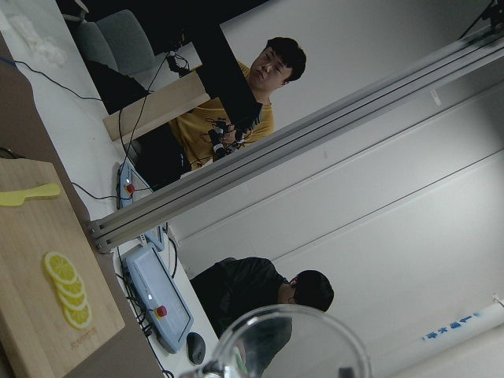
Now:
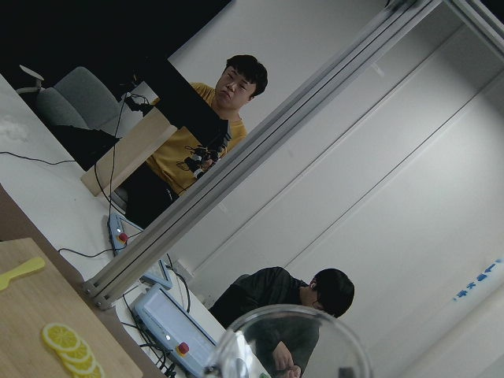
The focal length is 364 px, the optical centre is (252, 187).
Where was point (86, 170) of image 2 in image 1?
[110, 113]
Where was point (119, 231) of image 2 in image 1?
[127, 182]
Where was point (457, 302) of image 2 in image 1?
[425, 341]
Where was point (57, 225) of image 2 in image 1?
[72, 159]
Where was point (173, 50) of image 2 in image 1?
[223, 20]
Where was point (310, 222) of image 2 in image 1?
[306, 226]
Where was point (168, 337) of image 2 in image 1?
[149, 296]
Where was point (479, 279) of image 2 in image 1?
[452, 326]
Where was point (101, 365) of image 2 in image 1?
[90, 306]
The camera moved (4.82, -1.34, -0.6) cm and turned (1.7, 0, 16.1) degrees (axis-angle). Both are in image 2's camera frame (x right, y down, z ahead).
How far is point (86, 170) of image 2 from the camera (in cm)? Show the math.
Same point in image 1: (110, 113)
Lens distortion: small
Without the rotation = (110, 113) rotated by (-1.7, 0, -16.1) degrees = (97, 166)
Disparity in x = 97 - 86 = 11 px
Pixels from centre = 97 - 252 = -155 px
Depth = (focal length × move right - pixels from centre × move ahead) / disparity = (364 × 4.82 - (-155) × (-0.6)) / 11 = (1754.48 - 93) / 11 = 1661.48 / 11 = 151.0 cm
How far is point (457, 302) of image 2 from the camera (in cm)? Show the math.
Same point in image 1: (425, 341)
Lens distortion: small
Without the rotation = (425, 341) rotated by (-1.7, 0, -16.1) degrees = (465, 299)
Disparity in x = 465 - 457 = 8 px, too small to triangulate
Depth by eye ≈ 223.0 cm
